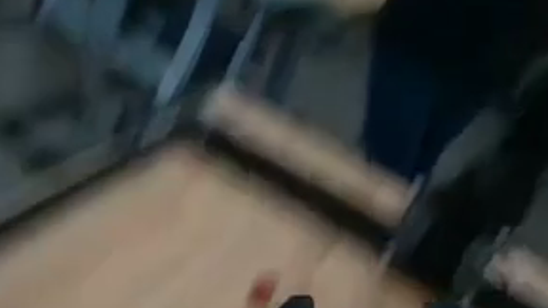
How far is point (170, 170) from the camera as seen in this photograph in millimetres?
772

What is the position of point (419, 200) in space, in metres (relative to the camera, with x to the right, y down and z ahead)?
(0.175, 0.056, 0.726)

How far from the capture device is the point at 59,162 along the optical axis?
2.129m

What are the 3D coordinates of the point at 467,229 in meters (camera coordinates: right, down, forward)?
(0.221, 0.086, 0.685)

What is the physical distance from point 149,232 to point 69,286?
117 mm

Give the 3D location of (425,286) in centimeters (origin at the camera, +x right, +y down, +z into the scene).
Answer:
(18.4, 16.0, 72.4)

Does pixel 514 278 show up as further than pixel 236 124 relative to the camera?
No

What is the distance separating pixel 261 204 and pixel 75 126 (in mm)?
1721

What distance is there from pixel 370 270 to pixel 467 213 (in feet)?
0.450

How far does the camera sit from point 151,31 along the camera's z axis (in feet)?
5.817

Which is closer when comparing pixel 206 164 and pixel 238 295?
pixel 238 295

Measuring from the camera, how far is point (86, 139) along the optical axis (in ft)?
7.482

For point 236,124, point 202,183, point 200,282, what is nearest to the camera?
point 200,282

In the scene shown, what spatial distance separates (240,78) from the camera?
189.5 cm

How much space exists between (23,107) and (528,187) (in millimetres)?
2076

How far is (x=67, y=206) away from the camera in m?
0.657

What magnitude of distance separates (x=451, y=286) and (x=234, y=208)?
277mm

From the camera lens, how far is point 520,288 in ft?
2.621

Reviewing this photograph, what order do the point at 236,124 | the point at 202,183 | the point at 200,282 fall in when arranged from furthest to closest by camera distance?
the point at 236,124 → the point at 202,183 → the point at 200,282

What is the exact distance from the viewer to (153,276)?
2.001 feet

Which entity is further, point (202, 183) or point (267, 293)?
point (202, 183)

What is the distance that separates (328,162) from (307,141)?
52mm

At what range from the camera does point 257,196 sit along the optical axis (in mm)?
786
